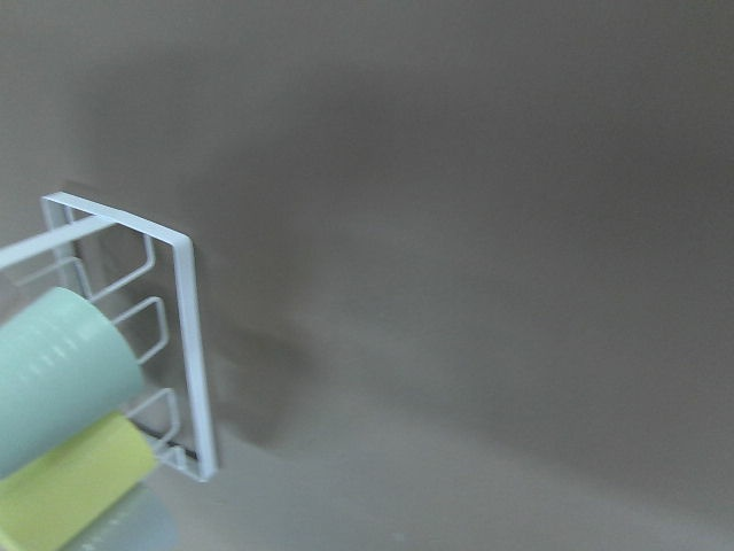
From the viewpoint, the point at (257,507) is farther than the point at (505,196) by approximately 21 cm.
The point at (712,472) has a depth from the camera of 25 cm.
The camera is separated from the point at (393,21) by 24 cm.
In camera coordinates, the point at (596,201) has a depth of 23 cm.
